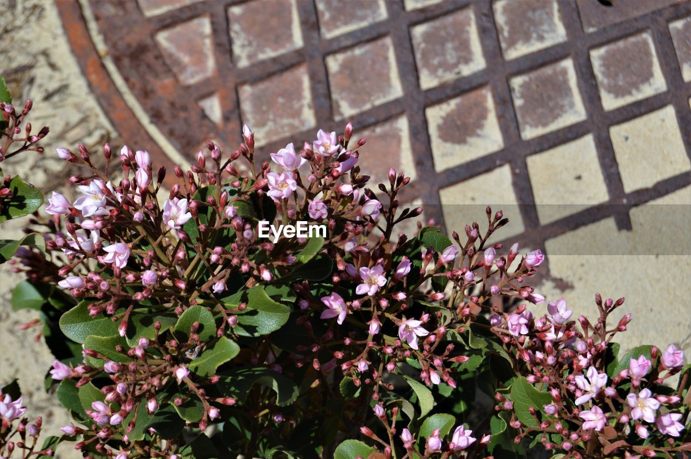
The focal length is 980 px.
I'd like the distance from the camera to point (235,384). 560 mm.
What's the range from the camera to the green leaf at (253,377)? 563 mm.
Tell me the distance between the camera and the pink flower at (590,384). 576 mm.
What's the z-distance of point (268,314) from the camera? 550 mm.
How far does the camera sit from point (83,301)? 560 mm.
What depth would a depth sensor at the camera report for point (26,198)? 601 mm.
